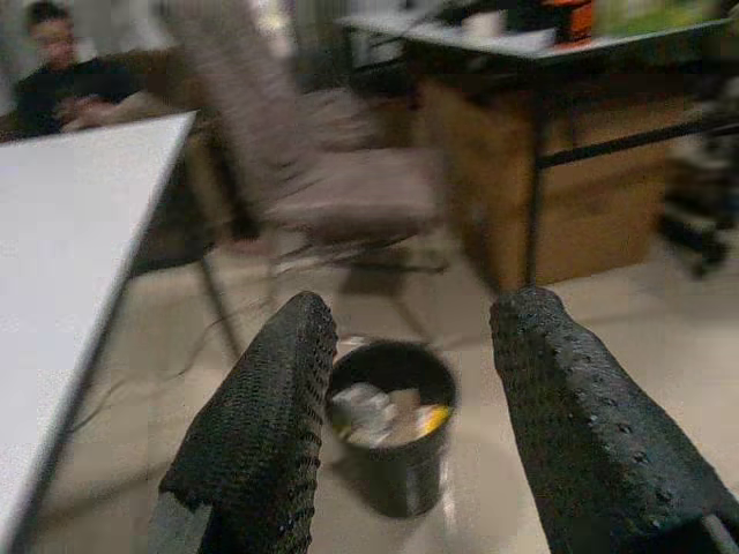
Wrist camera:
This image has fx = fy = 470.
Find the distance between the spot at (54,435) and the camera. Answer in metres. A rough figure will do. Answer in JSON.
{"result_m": 0.26}
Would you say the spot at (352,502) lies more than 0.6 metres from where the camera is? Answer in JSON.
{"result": true}
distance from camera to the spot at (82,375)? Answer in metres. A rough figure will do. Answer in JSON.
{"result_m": 0.30}
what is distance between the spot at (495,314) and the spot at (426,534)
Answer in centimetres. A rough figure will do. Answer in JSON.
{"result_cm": 90}
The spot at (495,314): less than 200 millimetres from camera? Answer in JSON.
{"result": true}
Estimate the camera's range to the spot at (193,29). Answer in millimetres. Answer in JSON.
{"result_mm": 1011}
